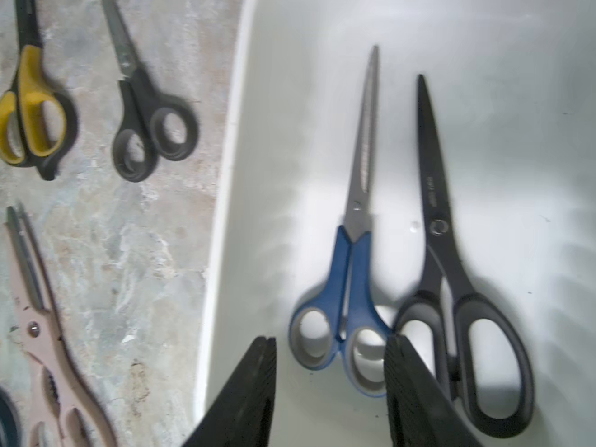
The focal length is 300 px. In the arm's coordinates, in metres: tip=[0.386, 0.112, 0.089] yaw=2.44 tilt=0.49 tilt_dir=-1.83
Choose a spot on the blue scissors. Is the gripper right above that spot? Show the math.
Blue scissors: at (351, 256)
Where the gripper would land: (354, 274)
Gap right in the picture: about -0.002 m
Gap up in the picture: about 0.009 m
Picture right, in the arm's axes = (cos(yaw), sin(yaw)) = (cos(2.44), sin(2.44)) = (-0.764, 0.645)
Picture up, in the arm's axes = (-sin(yaw), cos(yaw)) = (-0.645, -0.764)
Move = gap right * picture right + gap up * picture up = -0.002 * (-0.764, 0.645) + 0.009 * (-0.645, -0.764) = (-0.004, -0.008) m
New position = tip + move = (0.386, 0.112) + (-0.004, -0.008) = (0.382, 0.104) m
Distance to move = sqrt((-0.004)^2 + (-0.008)^2) = 0.009 m
Lined up (within 0.02 m)? 0.009 < 0.02, so yes
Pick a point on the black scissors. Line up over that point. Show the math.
Black scissors: at (149, 107)
Where the gripper would land: (354, 274)
Gap right in the picture: about -0.140 m
Gap up in the picture: about 0.091 m
Picture right, in the arm's axes = (cos(yaw), sin(yaw)) = (cos(2.44), sin(2.44)) = (-0.764, 0.645)
Picture up, in the arm's axes = (-sin(yaw), cos(yaw)) = (-0.645, -0.764)
Move = gap right * picture right + gap up * picture up = -0.140 * (-0.764, 0.645) + 0.091 * (-0.645, -0.764) = (0.048, -0.160) m
New position = tip + move = (0.386, 0.112) + (0.048, -0.160) = (0.434, -0.048) m
Distance to move = sqrt(0.048^2 + (-0.160)^2) = 0.167 m
Lined up to begin with (within 0.02 m)? 0.167 >= 0.02, so no
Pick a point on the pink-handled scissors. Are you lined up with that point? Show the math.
Pink-handled scissors: at (65, 407)
Where the gripper would land: (354, 274)
Gap right in the picture: about -0.217 m
Gap up in the picture: about -0.114 m
Picture right, in the arm's axes = (cos(yaw), sin(yaw)) = (cos(2.44), sin(2.44)) = (-0.764, 0.645)
Picture up, in the arm's axes = (-sin(yaw), cos(yaw)) = (-0.645, -0.764)
Move = gap right * picture right + gap up * picture up = -0.217 * (-0.764, 0.645) + (-0.114) * (-0.645, -0.764) = (0.239, -0.053) m
New position = tip + move = (0.386, 0.112) + (0.239, -0.053) = (0.625, 0.059) m
Distance to move = sqrt(0.239^2 + (-0.053)^2) = 0.245 m
Lined up (within 0.02 m)? 0.245 >= 0.02, so no
